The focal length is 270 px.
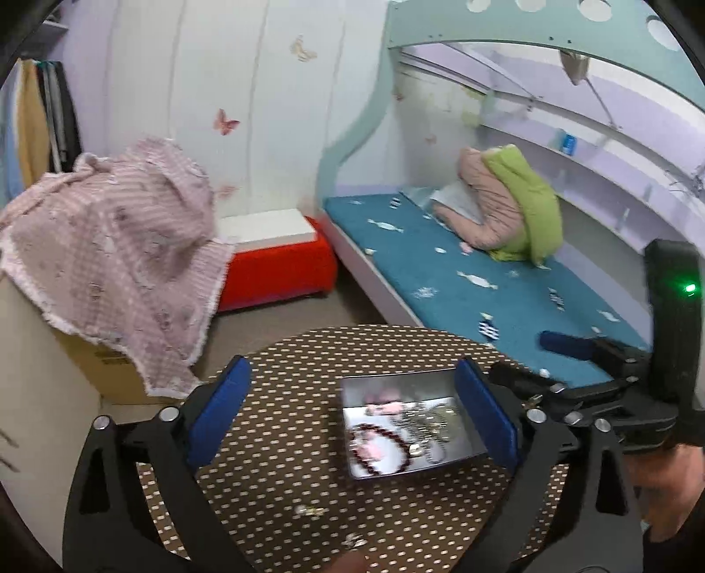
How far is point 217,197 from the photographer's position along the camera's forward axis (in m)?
1.183

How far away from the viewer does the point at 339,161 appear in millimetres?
1342

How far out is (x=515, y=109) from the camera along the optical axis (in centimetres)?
128.8

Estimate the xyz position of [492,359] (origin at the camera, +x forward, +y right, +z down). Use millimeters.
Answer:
(340, 200, 109)

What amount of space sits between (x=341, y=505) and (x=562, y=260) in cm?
173.3

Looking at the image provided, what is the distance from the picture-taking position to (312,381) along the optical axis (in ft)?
0.949

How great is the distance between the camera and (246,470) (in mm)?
195

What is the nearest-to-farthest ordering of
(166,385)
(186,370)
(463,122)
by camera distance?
(166,385)
(186,370)
(463,122)

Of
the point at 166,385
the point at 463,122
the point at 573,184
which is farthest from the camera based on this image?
the point at 463,122

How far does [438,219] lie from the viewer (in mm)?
1428

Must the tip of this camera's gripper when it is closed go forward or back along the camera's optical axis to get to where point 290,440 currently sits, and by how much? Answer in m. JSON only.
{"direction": "forward", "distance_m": 0.099}

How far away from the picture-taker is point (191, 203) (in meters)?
0.840

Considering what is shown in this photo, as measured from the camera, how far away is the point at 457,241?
125.6 cm

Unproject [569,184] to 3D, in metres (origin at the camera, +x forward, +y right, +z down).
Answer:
(1.099, 1.247, -0.570)

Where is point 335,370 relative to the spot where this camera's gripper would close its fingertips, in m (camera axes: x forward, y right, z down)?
(0.174, -0.020, 0.067)

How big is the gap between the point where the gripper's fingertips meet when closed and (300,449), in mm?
164

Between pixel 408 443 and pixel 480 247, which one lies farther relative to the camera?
pixel 480 247

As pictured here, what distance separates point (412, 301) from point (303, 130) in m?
0.975

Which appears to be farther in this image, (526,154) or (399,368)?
(526,154)

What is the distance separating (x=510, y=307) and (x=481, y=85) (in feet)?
5.036

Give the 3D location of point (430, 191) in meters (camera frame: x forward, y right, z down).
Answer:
(1.593, 0.489, -0.583)

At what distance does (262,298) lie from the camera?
48.65 inches

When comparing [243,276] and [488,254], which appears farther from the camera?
[488,254]

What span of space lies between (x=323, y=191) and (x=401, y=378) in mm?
1334

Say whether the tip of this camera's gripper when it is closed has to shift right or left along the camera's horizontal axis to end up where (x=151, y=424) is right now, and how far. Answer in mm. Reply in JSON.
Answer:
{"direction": "left", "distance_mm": 62}

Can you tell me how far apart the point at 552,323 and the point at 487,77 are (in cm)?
163.7

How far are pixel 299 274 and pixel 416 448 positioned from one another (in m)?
1.098
